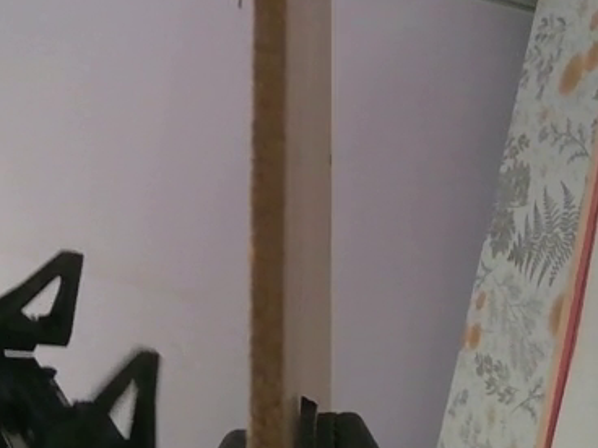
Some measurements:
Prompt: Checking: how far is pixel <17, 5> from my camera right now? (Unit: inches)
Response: 31.2

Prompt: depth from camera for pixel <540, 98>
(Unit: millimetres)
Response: 738

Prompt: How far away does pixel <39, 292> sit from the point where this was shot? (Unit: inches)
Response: 16.2

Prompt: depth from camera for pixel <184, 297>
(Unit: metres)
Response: 0.819

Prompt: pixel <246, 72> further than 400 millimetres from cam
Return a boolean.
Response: True

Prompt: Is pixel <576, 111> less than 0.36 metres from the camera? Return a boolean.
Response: False

